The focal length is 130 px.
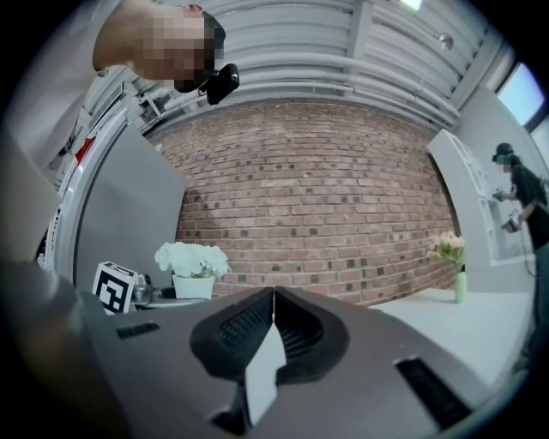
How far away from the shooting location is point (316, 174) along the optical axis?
0.74 meters

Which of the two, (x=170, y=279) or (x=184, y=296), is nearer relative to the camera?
(x=184, y=296)

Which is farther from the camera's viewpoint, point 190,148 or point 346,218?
point 190,148

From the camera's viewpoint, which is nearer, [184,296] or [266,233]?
[184,296]

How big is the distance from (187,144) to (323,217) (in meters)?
1.29

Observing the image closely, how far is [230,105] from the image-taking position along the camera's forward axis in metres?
1.09

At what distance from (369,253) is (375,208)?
0.27 m

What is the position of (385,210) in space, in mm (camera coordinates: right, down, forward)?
(659, -58, 643)

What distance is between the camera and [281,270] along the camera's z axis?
1.998 feet

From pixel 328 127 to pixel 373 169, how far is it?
0.48 m

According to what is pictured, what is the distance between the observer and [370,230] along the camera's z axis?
0.62 meters

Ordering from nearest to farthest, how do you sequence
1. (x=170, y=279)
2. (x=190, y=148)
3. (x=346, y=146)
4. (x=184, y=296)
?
1. (x=184, y=296)
2. (x=170, y=279)
3. (x=346, y=146)
4. (x=190, y=148)

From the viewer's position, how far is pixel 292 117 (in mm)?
921

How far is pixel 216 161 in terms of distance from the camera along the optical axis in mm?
841

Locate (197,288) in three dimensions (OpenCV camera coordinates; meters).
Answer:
(-0.124, 0.109, 0.174)

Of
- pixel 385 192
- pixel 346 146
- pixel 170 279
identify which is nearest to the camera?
pixel 170 279

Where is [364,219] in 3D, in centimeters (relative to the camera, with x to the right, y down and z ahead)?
(49.7, -0.1, 64.0)

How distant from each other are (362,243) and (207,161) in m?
1.14

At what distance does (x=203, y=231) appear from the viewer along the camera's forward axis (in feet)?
2.30

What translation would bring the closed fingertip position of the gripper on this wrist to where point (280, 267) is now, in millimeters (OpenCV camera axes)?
(33, 177, 508)

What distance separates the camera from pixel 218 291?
601 mm

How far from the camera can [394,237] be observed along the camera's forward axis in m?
0.59

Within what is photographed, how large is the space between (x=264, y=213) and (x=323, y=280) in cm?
46.1

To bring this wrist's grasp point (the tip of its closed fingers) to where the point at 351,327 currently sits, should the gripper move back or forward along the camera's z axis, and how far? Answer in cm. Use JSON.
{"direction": "back", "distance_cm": 6.4}

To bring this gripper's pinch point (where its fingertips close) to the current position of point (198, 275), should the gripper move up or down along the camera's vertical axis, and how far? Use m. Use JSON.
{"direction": "down", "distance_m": 0.037}

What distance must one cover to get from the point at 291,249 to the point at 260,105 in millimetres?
1358

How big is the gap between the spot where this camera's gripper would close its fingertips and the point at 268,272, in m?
0.55
